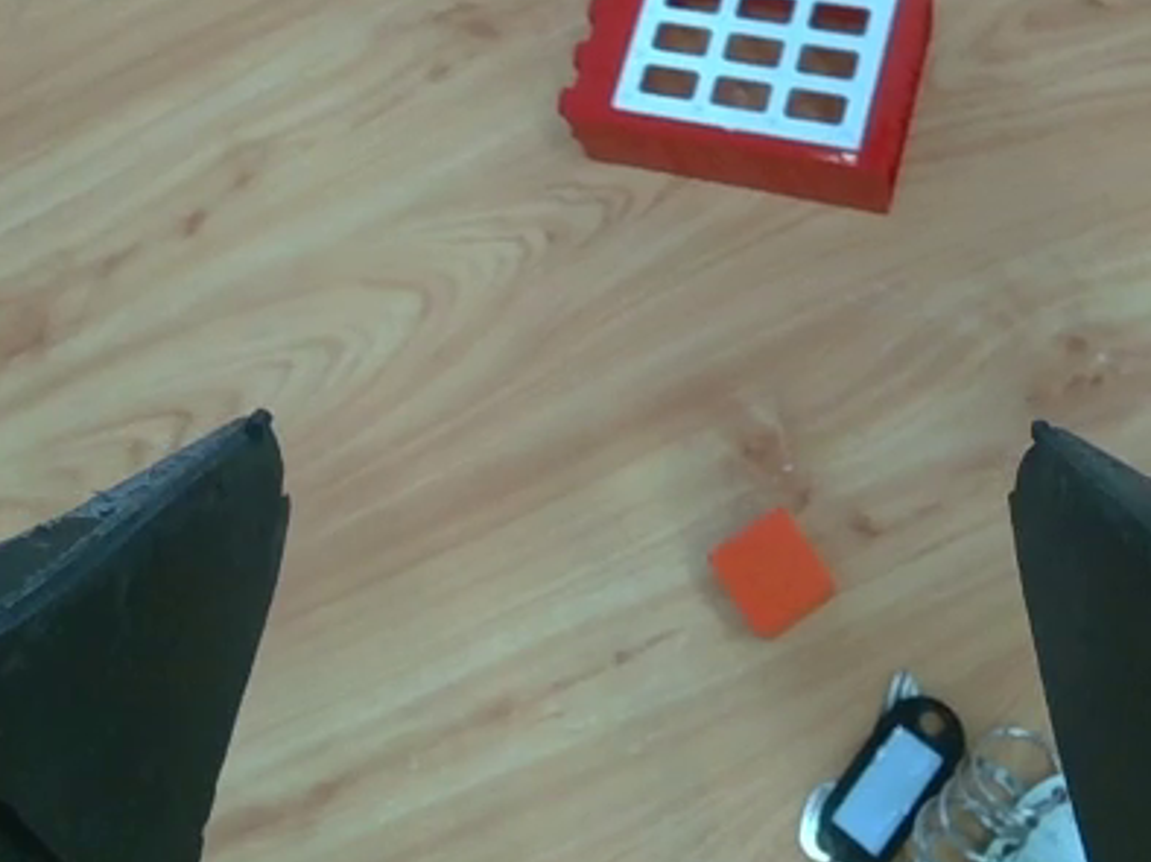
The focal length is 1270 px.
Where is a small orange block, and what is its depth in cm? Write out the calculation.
Pixel: (769, 571)
Opposite edges: (742, 529), (802, 619)
Apparent span = √((802 - 742)² + (619 - 529)²) = 108 px
Actual span ≈ 2.7 cm
Depth = focal length × actual span / apparent span = 1270 × 2.7 / 108 = 31.8 cm
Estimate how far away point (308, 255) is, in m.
0.412
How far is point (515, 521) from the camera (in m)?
0.370
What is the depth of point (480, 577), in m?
0.367
